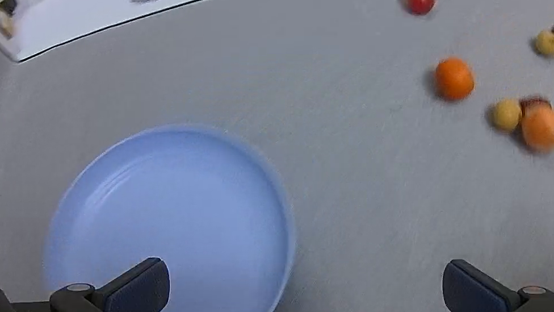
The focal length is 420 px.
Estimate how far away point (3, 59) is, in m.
0.408
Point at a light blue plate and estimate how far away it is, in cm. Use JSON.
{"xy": [184, 195], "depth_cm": 31.9}
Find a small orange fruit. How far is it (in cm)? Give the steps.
Location: (455, 79)
Opposite edges: (443, 59), (463, 98)
Apparent size = √((463 - 443)² + (98 - 59)²) = 44 px
Actual size ≈ 3.7 cm
Distance = focal length × actual size / apparent size = 420 × 3.7 / 44 = 35.3 cm
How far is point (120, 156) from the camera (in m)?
0.326
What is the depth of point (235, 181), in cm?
31.7
